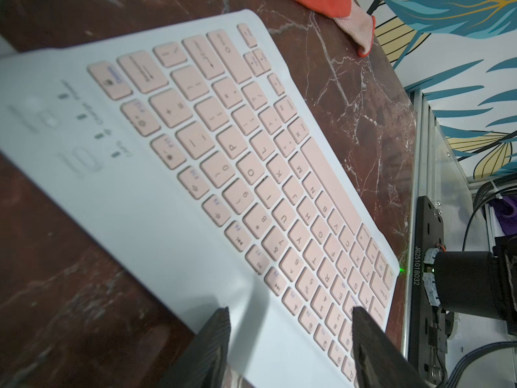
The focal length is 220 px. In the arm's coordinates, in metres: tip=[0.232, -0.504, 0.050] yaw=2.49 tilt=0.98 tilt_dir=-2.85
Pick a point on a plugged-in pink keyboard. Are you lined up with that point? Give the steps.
Plugged-in pink keyboard: at (235, 143)
Spot straight below the gripper: (253, 305)
Error right in the image ≈ -0.018 m
Error up in the image ≈ 0.082 m
Image right, in the arm's axes = (cos(yaw), sin(yaw)) = (cos(2.49), sin(2.49)) = (-0.795, 0.606)
Image up, in the arm's axes = (-sin(yaw), cos(yaw)) = (-0.606, -0.795)
Move = error right * image right + error up * image up = -0.018 * (-0.795, 0.606) + 0.082 * (-0.606, -0.795) = (-0.035, -0.076) m
Target = tip + move = (0.232, -0.504) + (-0.035, -0.076) = (0.197, -0.580) m
Distance to move = sqrt((-0.035)^2 + (-0.076)^2) = 0.084 m
Lined up (within 0.02 m)? 0.084 >= 0.02, so no
